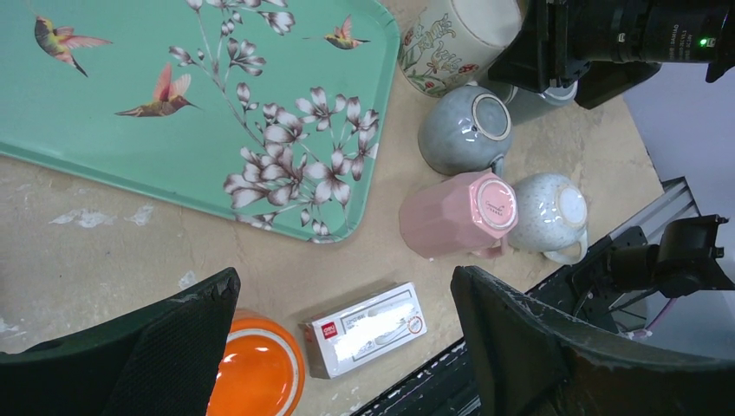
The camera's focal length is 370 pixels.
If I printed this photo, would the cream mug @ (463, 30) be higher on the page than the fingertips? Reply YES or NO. YES.
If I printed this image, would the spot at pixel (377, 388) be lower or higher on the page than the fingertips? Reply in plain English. The spot at pixel (377, 388) is lower in the image.
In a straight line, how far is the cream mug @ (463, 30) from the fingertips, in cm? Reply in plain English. It's 32.6 cm.
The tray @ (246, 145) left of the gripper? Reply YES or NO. YES
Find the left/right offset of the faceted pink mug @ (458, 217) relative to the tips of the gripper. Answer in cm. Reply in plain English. Roughly 8.6 cm right for the faceted pink mug @ (458, 217).
